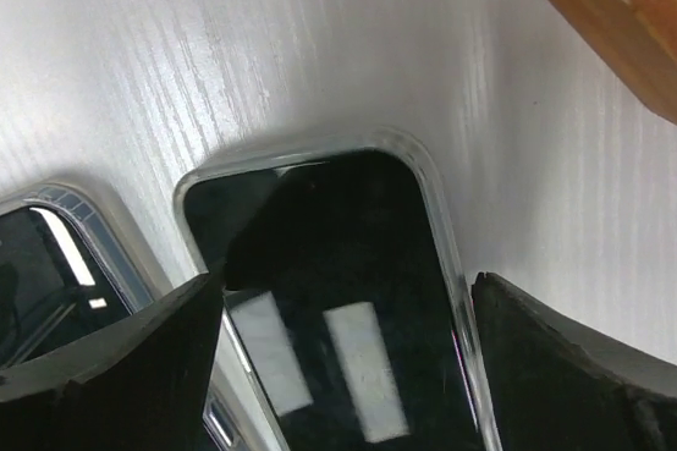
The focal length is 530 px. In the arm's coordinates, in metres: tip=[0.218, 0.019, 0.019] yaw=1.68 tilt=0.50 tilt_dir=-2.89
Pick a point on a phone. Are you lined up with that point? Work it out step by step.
Phone: at (317, 219)
Where the gripper would land: (346, 283)
Offset right in the picture ~ -0.008 m
Offset up in the picture ~ 0.019 m
Picture right, in the arm's axes = (cos(yaw), sin(yaw)) = (cos(1.68), sin(1.68)) = (-0.109, 0.994)
Picture up, in the arm's axes = (-sin(yaw), cos(yaw)) = (-0.994, -0.109)
Move = offset right * picture right + offset up * picture up = -0.008 * (-0.109, 0.994) + 0.019 * (-0.994, -0.109) = (-0.018, -0.010) m
Goal = tip + move = (0.218, 0.019) + (-0.018, -0.010) = (0.200, 0.009) m
Distance to move = sqrt((-0.018)**2 + (-0.010)**2) = 0.021 m
Lined up (within 0.02 m)? 0.021 >= 0.02, so no
